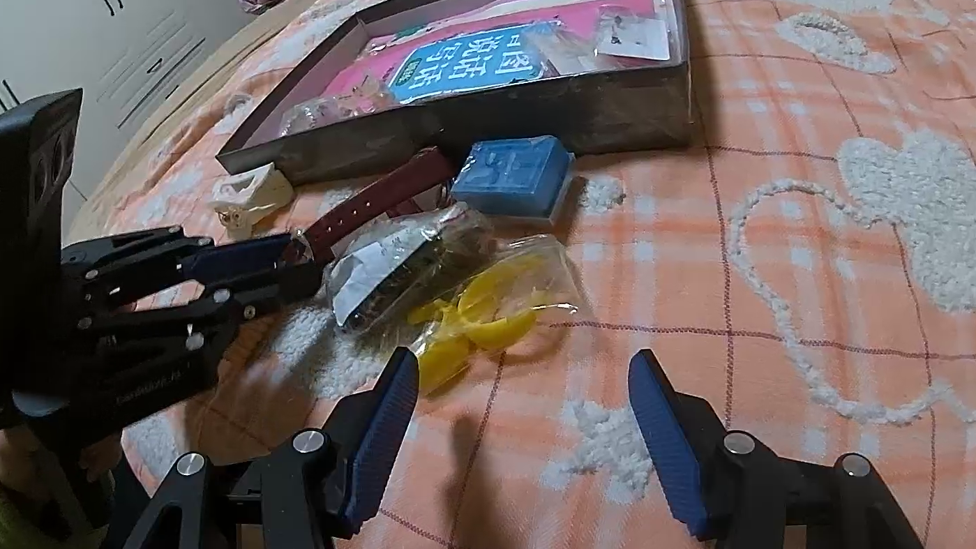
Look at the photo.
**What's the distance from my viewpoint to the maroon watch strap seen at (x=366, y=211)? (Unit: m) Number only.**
0.173

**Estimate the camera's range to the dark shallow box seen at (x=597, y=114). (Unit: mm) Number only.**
164

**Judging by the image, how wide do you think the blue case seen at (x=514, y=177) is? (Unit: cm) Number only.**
4.5

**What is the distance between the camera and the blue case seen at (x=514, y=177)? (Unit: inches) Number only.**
6.3

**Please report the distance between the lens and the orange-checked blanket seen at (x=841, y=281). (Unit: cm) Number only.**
11.5

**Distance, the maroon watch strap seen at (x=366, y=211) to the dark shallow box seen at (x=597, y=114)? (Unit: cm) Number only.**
10.4

